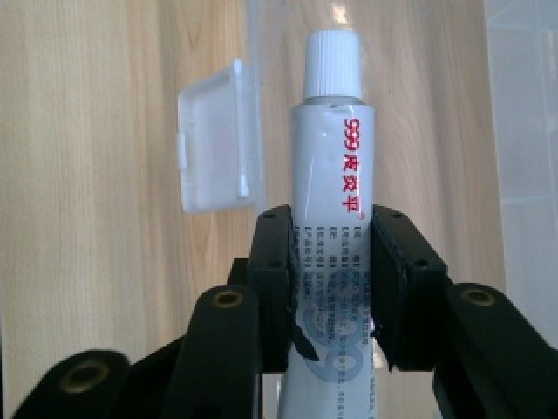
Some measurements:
[request] If you stretched a string from the spot at x=161, y=374 straight to the spot at x=39, y=297, how long would it be in inches? Just the number.
[reply] 8.7
[request] Estimate how far from the lens the spot at x=407, y=100 is. In inches, please. Just the number.
[reply] 11.5
[request] farther from camera: the spot at x=39, y=297 than the spot at x=257, y=175? Write 1 for yes and 0 for no.
[reply] 1
[request] What's the distance between the spot at x=414, y=247 and the spot at x=264, y=154 in inches? Just the number.
[reply] 7.9
[request] Quick one: the spot at x=161, y=374 or the spot at x=482, y=227, which is farther out from the camera?
[reply] spot at x=482, y=227
[request] What depth would a depth sensor at the camera report for the spot at x=414, y=247 in inches? Just the number.
[reply] 3.1
[request] Less than 4.4 inches from the camera: is that where the spot at x=264, y=154 is? Write 1 for yes and 0 for no.
[reply] 0
